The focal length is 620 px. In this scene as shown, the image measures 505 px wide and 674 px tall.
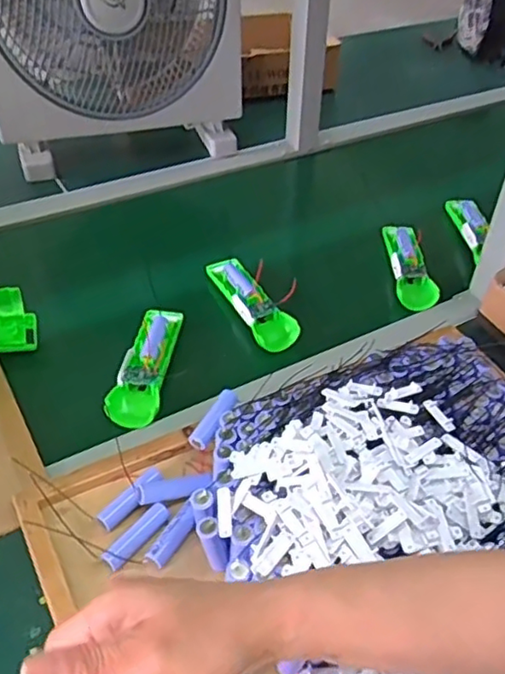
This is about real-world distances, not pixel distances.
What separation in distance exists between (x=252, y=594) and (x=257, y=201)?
0.86 m

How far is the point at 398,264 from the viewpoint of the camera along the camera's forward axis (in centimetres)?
80.9

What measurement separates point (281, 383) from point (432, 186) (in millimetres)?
667

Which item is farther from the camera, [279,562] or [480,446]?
[480,446]

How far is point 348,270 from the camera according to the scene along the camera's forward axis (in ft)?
3.83

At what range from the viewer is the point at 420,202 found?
1107 millimetres

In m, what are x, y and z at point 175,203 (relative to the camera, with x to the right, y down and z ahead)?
(-0.123, -0.214, 1.028)

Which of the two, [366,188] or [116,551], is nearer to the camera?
[116,551]

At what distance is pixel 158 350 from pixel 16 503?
0.714ft

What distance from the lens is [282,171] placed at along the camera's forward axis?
3.569 feet

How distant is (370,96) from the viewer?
1.77 m

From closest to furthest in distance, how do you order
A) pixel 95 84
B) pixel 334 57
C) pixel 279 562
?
pixel 279 562
pixel 95 84
pixel 334 57

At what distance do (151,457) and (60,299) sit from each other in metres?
0.59

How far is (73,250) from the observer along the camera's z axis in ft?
3.54

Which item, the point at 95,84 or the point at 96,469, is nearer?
the point at 96,469

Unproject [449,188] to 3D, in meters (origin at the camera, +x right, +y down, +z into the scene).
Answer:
(0.348, -0.262, 1.101)

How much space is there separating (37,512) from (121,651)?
283 millimetres

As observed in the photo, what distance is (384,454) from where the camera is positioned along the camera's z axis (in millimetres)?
512

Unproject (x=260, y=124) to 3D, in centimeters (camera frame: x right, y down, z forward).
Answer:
(1.7, -40.2, 120.8)

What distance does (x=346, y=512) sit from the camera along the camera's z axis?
1.525 ft

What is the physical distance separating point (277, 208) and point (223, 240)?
0.13m

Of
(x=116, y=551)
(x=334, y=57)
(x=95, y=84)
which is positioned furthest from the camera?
(x=334, y=57)

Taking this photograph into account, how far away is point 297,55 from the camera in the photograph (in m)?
0.99
